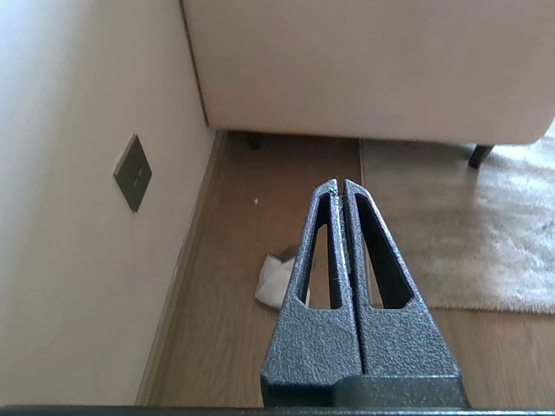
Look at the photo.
For this image, is the surface at (348, 30) less than 40 centimeters away from the camera?
No.
For this image, is the cloth located at (276, 281) less than 100 centimeters away from the camera?
Yes.
For this image, is the surface at (250, 173) less than 300 centimeters away from the camera?
Yes.
For this image, is the surface at (50, 214) less than 20 centimeters away from the camera?
No.
For this image, is the surface at (487, 282) less than 200 centimeters away from the camera?
Yes.
For this image, is the surface at (77, 320) less than 60 centimeters away from the camera?
Yes.
Please report the distance between the lens and the surface at (208, 71). Round it.
84 centimeters.
